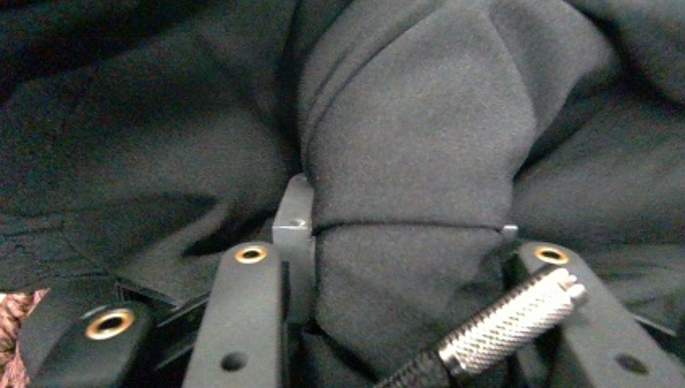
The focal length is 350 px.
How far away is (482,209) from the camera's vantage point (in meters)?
0.076

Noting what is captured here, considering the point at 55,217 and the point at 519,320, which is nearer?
the point at 519,320

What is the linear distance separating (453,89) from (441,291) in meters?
0.044

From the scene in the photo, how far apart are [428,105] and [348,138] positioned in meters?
0.019

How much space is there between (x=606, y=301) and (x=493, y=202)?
0.088ft

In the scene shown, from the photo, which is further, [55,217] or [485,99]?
[55,217]

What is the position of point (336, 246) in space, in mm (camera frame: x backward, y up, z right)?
(-78, -12, -1)

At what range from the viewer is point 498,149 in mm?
78

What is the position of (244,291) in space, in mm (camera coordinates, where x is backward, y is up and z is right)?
(-65, -18, -18)

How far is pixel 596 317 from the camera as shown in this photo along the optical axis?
2.29 inches

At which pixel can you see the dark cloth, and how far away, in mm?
(404, 122), 77 mm

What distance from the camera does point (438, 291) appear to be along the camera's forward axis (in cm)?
7.4

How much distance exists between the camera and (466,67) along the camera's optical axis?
80 millimetres

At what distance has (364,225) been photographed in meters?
0.077

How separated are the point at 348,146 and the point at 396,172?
0.013 meters

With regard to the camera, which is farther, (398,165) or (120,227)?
(120,227)

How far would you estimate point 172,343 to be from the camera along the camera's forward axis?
0.066m

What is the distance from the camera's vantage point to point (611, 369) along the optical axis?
0.050 meters
